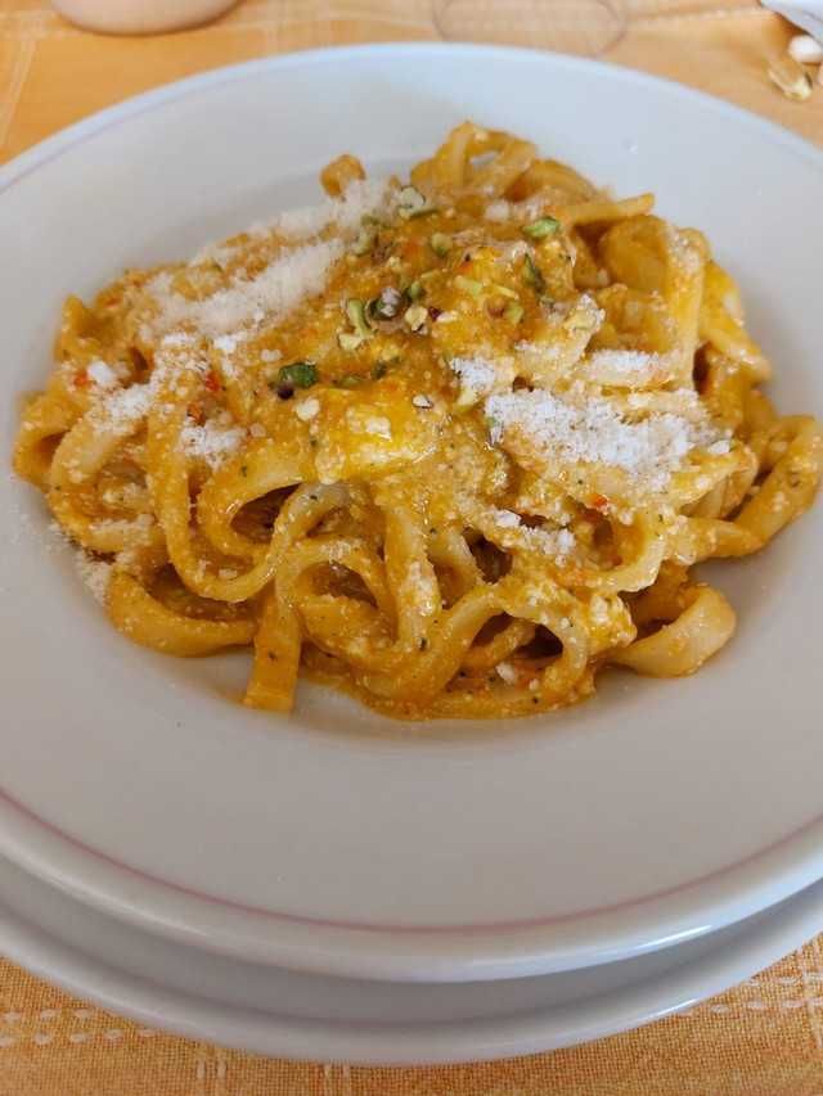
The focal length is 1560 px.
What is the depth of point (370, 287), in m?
0.395
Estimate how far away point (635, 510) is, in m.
0.383
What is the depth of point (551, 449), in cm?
37.9
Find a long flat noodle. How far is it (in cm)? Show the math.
Location: (170, 623)
Edges: (108, 603), (244, 645)
Size in the image = √((244 - 108)² + (645 - 603)²) = 142 px
True size ≈ 3.5 cm
Distance from the camera = focal length × true size / size in the image = 1560 × 3.5 / 142 = 38.5 cm
